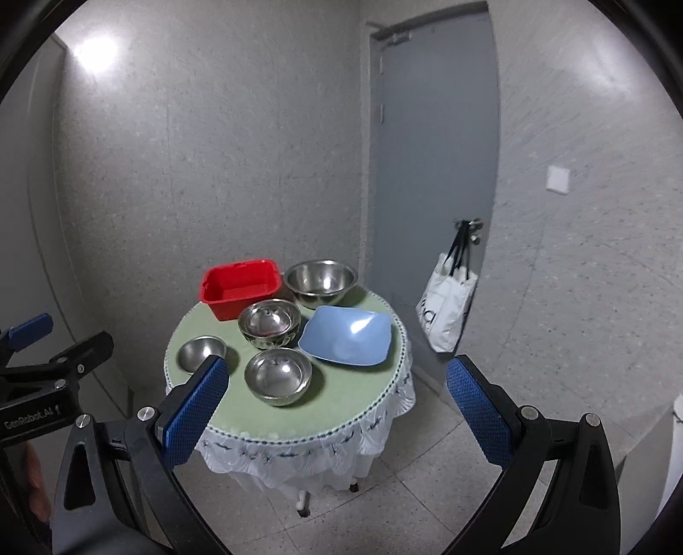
### Which one is closer up, the spot at 229,176 or the spot at 319,350? Answer in a sentence.
Comparing the spot at 229,176 with the spot at 319,350, the nearer to the camera is the spot at 319,350.

### Which one is closer up, the spot at 544,283 or the spot at 352,63? Answer in a sentence.
Comparing the spot at 544,283 with the spot at 352,63, the nearer to the camera is the spot at 544,283.

### Which one is closer up, the spot at 473,351 or the spot at 240,312? Answer in a sentence.
Comparing the spot at 473,351 with the spot at 240,312, the nearer to the camera is the spot at 240,312.

### What distance is the spot at 179,236 from the camera at? Answer in a sentence.
From the viewpoint of this photo, the spot at 179,236 is 119.4 cm away.

